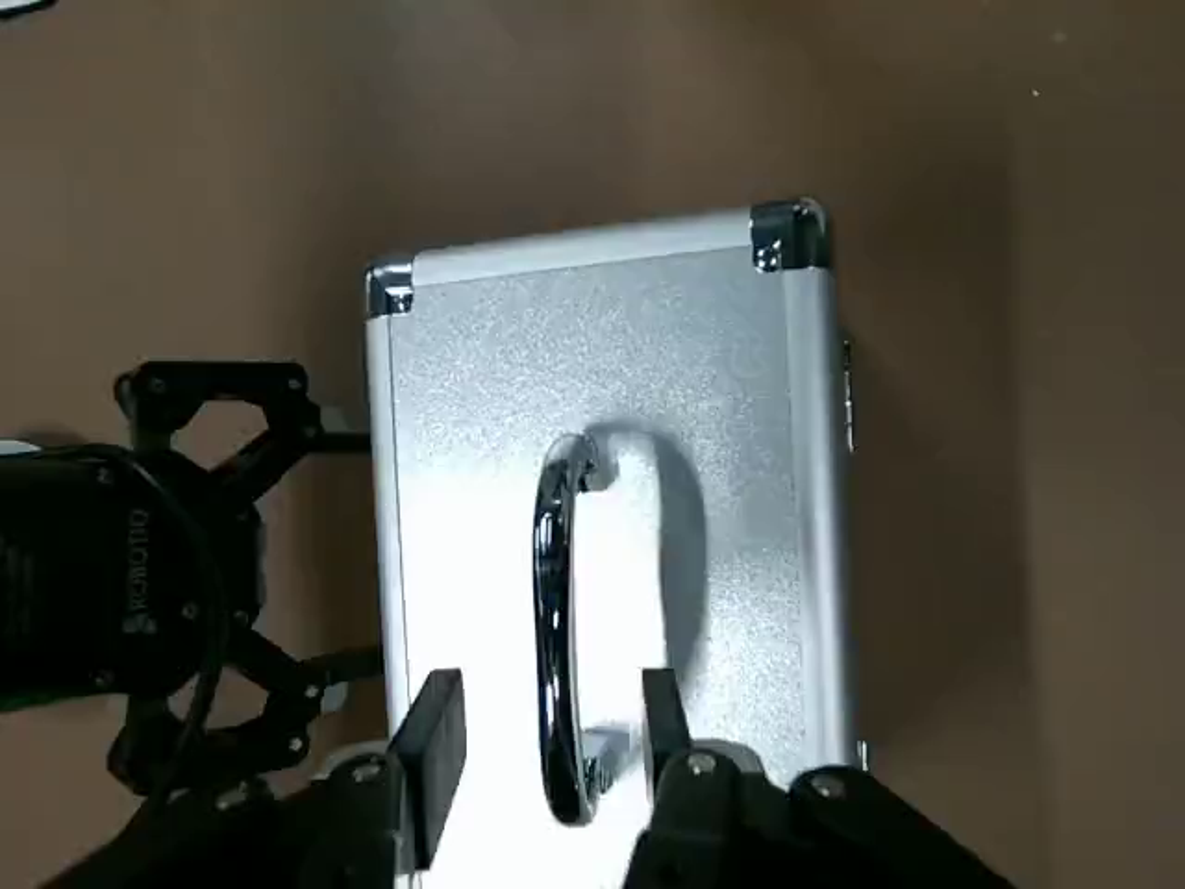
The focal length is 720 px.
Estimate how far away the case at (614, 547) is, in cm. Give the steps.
Actual size ≈ 14.9 cm
Edge pixels: (383, 561), (843, 534)
Size in the image = sqrt((843 - 383)^2 + (561 - 534)^2) = 461 px
Depth = focal length * actual size / size in the image = 720 * 14.9 / 461 = 23.3 cm
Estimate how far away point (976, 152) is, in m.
0.330
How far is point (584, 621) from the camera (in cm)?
22.6
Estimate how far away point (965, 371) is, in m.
0.333
